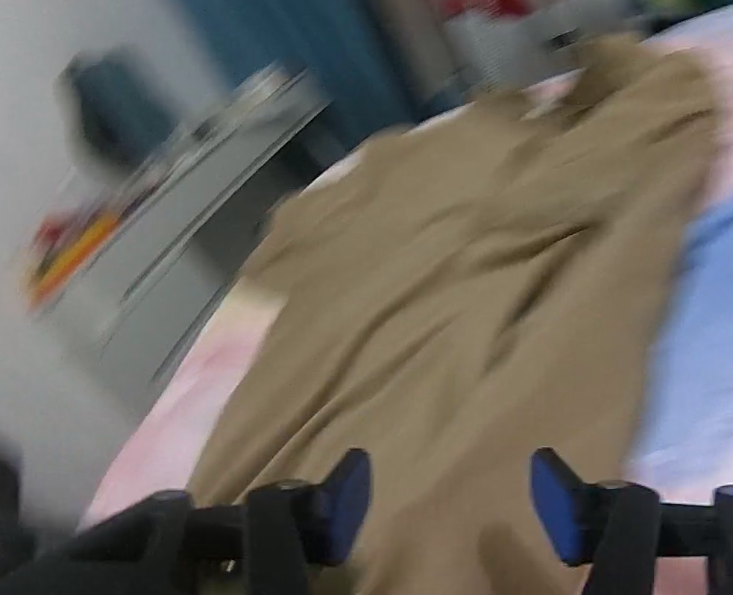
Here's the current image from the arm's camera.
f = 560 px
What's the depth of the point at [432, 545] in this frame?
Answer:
21.9 cm
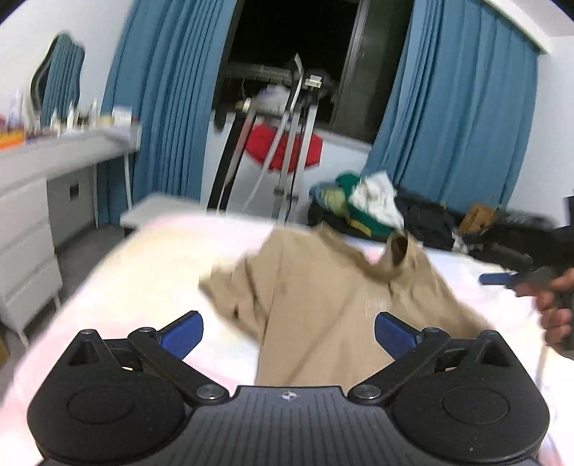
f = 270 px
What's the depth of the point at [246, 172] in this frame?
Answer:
168.7 cm
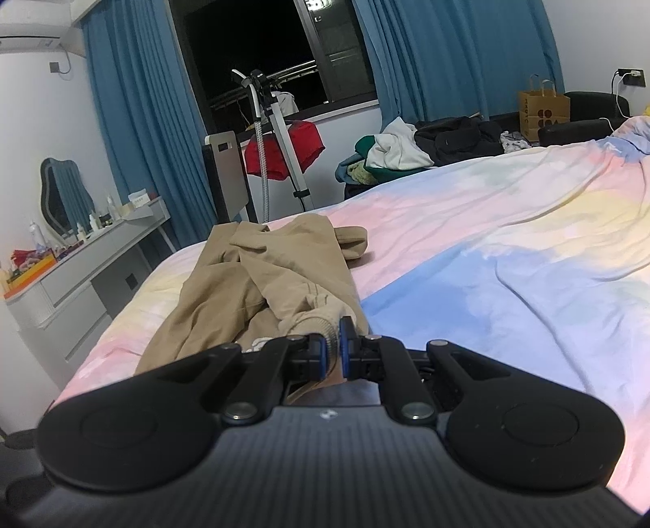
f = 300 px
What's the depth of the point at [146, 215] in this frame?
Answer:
185.0 cm
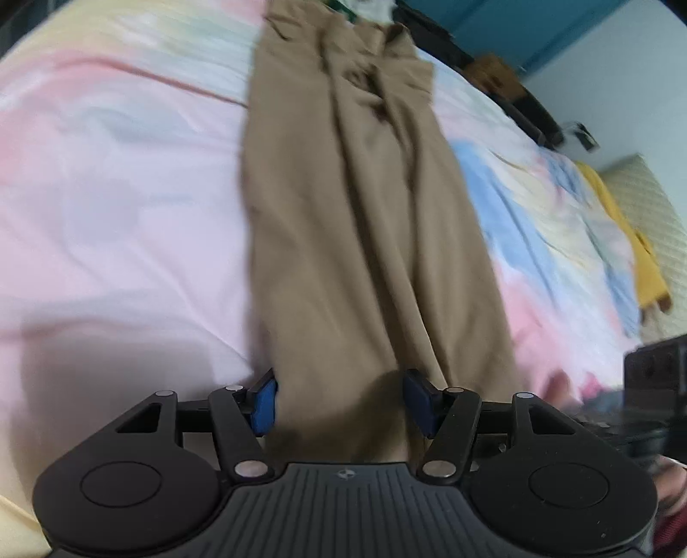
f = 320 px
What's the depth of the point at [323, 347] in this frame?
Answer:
14.2 cm
